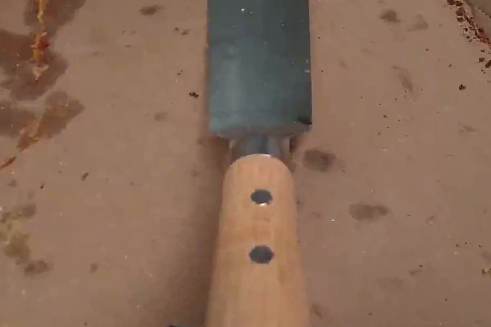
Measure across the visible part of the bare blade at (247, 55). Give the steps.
Physical size ≈ 4.6 cm
Edge pixels: (209, 56), (310, 54)
Apparent size = √((310 - 209)² + (56 - 54)²) = 101 px
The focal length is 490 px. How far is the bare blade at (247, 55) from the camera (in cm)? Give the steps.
Depth = focal length × physical size / apparent size = 490 × 4.6 / 101 = 22.3 cm
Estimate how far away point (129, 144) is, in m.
0.218
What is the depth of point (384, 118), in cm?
22.3
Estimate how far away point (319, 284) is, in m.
0.184
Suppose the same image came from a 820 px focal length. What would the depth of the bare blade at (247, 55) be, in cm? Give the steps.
Depth = focal length × physical size / apparent size = 820 × 4.6 / 101 = 37.3 cm
